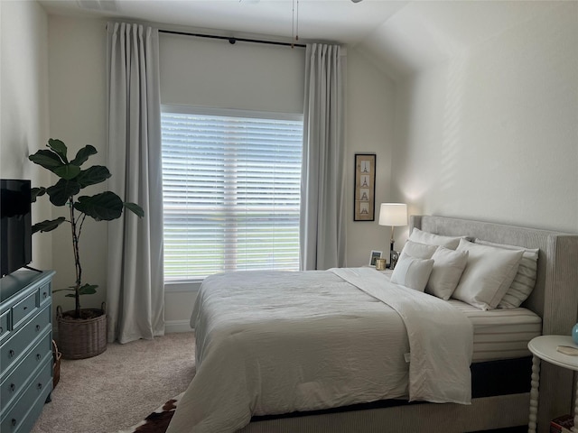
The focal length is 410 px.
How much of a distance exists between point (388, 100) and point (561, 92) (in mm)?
2270

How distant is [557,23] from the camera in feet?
8.61

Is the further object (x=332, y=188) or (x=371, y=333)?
(x=332, y=188)

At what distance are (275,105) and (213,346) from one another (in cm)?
300

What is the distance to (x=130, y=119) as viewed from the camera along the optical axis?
3.91 m

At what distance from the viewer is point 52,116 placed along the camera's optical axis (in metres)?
3.87

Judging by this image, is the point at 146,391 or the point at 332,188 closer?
the point at 146,391

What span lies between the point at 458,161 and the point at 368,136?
1.30 meters

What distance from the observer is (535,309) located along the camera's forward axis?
2.61 m

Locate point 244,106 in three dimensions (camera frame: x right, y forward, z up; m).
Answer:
(-0.47, 4.30, 1.15)

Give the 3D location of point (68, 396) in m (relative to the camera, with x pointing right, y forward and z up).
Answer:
(-1.52, 2.84, -1.24)

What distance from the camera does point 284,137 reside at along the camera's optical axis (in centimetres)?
451

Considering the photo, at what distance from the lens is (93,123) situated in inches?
155

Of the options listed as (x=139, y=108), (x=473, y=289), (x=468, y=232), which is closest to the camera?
(x=473, y=289)

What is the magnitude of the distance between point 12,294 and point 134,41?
271 cm

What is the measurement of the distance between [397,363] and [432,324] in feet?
0.95

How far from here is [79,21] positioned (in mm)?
3867

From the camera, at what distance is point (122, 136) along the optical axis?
153 inches

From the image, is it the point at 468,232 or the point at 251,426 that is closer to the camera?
the point at 251,426

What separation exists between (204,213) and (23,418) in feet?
8.09

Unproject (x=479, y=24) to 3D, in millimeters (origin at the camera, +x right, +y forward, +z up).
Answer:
(1479, 3207, 1493)

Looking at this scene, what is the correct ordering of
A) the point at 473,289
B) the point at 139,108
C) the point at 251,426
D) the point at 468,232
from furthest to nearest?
the point at 139,108 → the point at 468,232 → the point at 473,289 → the point at 251,426

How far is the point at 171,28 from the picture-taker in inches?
159
